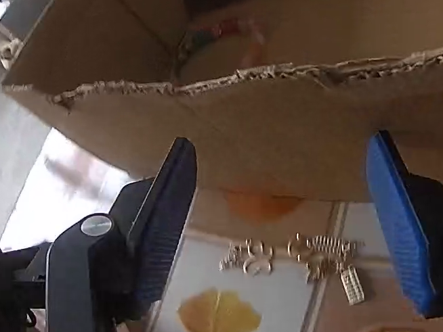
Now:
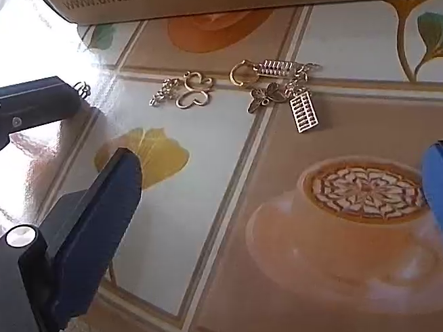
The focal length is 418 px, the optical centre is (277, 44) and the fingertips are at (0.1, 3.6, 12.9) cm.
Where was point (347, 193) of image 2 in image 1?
out of view
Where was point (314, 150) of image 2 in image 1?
[362, 317]
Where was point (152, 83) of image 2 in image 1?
[218, 247]
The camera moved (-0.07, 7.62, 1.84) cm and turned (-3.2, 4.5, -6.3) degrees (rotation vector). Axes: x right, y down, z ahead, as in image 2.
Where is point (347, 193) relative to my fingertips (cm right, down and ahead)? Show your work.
Match in image 1: out of view, so can't triangulate
Depth by eye ≈ 12.4 cm
Right of the camera ≈ 2.2 cm
Down from the camera ≈ 4.7 cm
Offset = (right, down, depth) - fingertips = (2.2, 4.7, 12.4) - (0.1, 3.6, 12.9) = (2.1, 1.1, -0.5) cm
Is that point where the fingertips would close? maybe
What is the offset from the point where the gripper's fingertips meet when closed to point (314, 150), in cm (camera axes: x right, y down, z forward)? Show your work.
Match in image 1: (362, 317)
Lens distortion: too large to triangulate
Depth by eye ≈ 13.9 cm
Right of the camera = (x - centre x) * depth / focal length = (314 - 277) * 13.9 / 418 = 1.2 cm
Down from the camera = (y - centre y) * depth / focal length = (150 - 44) * 13.9 / 418 = 3.5 cm
Offset = (right, down, depth) - fingertips = (1.2, 3.5, 13.9) - (0.1, 3.6, 12.9) = (1.1, -0.1, 1.0) cm
Is that point where the fingertips would close? maybe
